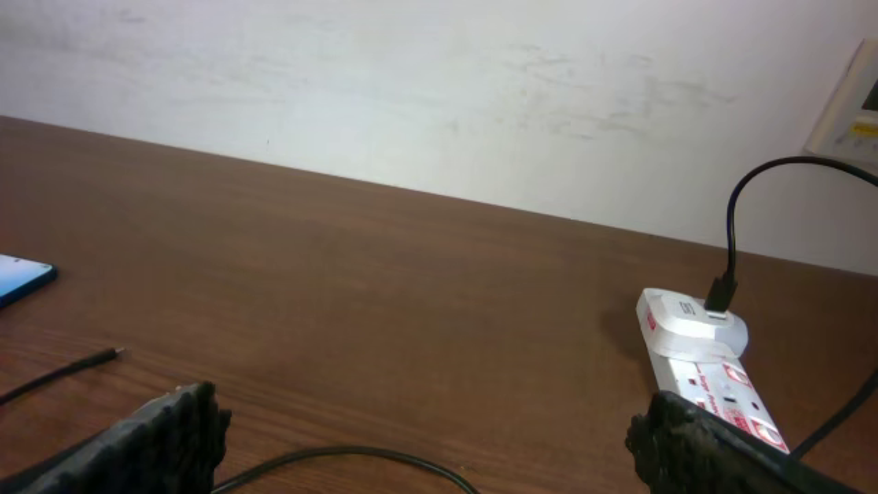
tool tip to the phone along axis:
25.1 centimeters.
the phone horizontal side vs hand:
Left.
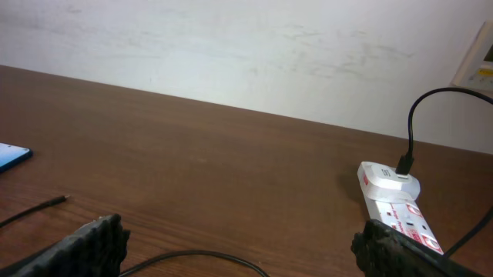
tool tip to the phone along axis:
25.1 centimeters.
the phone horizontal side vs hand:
Left.
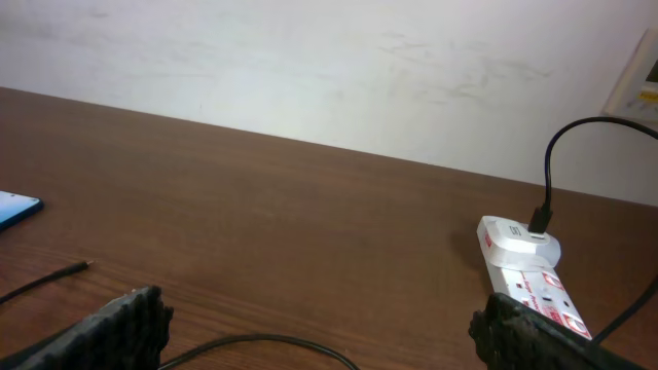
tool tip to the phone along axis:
25.2 centimeters.
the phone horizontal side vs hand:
Left.
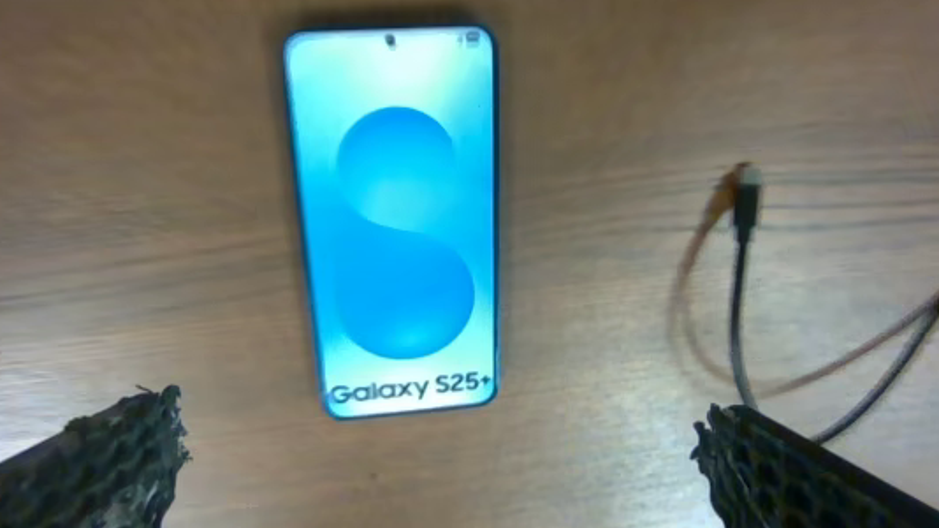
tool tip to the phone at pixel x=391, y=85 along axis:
13.1 centimeters.
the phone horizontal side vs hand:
Left.
